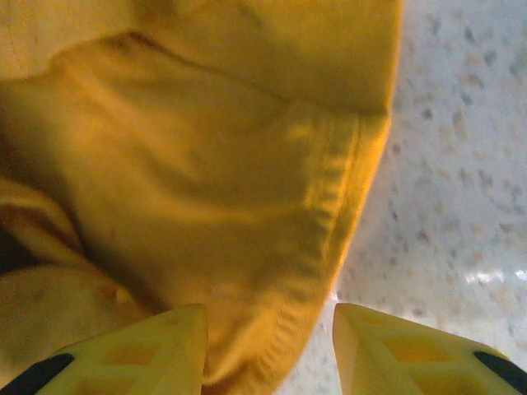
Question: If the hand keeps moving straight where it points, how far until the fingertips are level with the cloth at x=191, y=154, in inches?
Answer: ~0.9 inches

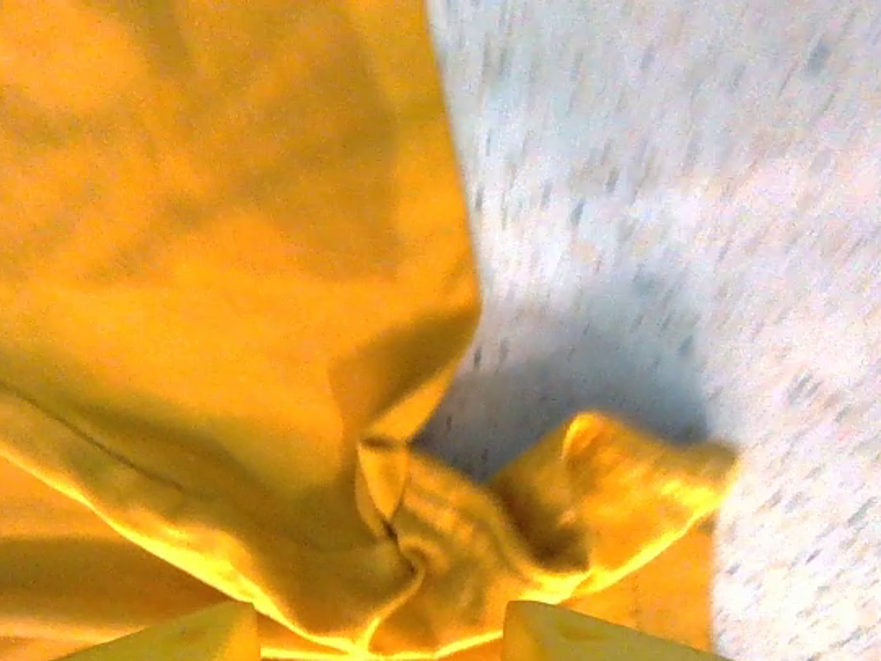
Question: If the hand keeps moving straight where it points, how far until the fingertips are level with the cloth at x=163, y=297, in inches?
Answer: ~3.4 inches

